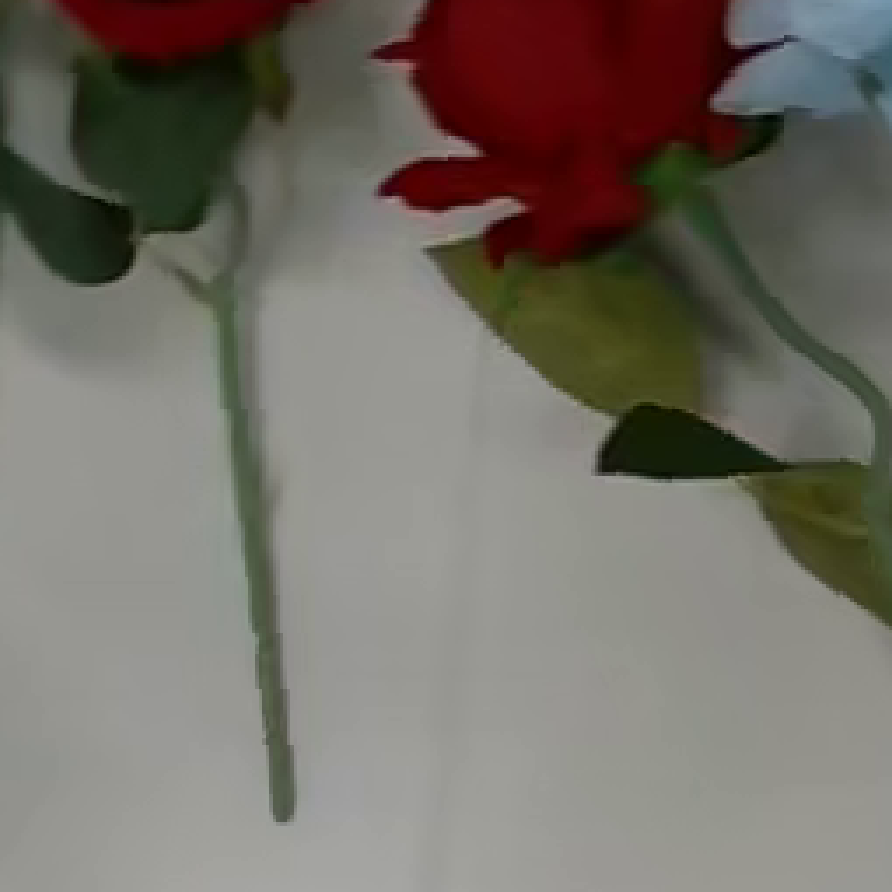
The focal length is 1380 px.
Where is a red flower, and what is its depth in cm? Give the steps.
Location: (599, 26)
Opposite edges: (415, 32), (729, 50)
Span in the image = √((729 − 415)² + (50 − 32)²) = 315 px
True span ≈ 5.7 cm
Depth = focal length × true span ÷ span in the image = 1380 × 5.7 ÷ 315 = 25.0 cm
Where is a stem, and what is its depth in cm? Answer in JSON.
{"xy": [879, 487], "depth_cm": 29.5}
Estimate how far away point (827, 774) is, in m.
0.347
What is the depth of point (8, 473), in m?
0.444
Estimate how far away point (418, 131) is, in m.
0.337
